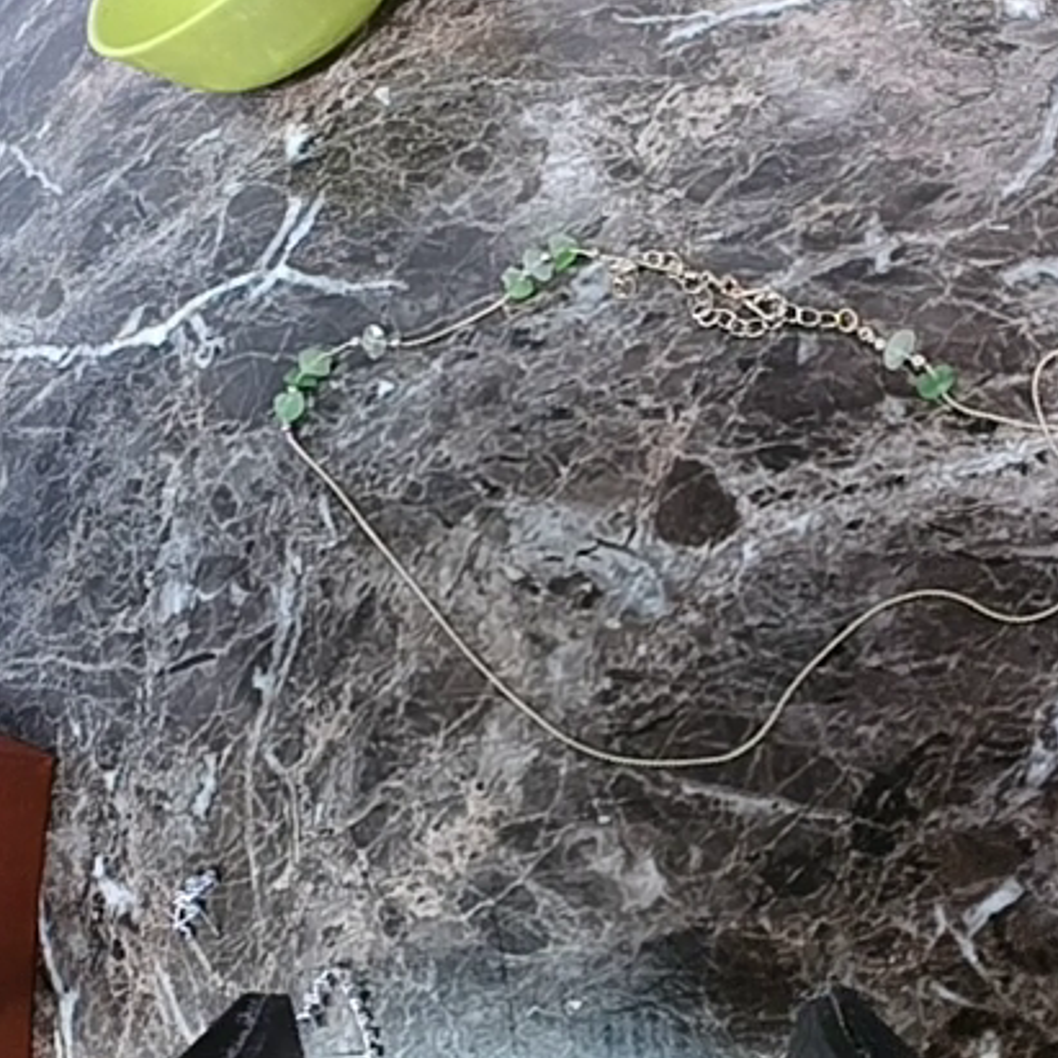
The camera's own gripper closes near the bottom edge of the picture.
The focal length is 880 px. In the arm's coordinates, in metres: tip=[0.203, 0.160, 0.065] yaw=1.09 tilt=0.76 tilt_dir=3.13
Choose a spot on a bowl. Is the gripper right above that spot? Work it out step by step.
Bowl: pixel (209, 32)
Where the gripper would land: (676, 954)
Offset right in the image ≈ -0.100 m
Offset up in the image ≈ 0.216 m
Image right, in the arm's axes = (cos(yaw), sin(yaw)) = (cos(1.09), sin(1.09)) = (0.462, 0.887)
Image up, in the arm's axes = (-sin(yaw), cos(yaw)) = (-0.887, 0.462)
Move = offset right × image right + offset up × image up = -0.100 × (0.462, 0.887) + 0.216 × (-0.887, 0.462) = (-0.238, 0.011) m
New position = tip + move = (0.203, 0.160) + (-0.238, 0.011) = (-0.035, 0.171) m
Length of the move = √((-0.238)² + 0.011²) = 0.238 m
Lined up (within 0.02 m)? 0.238 ≥ 0.02, so no
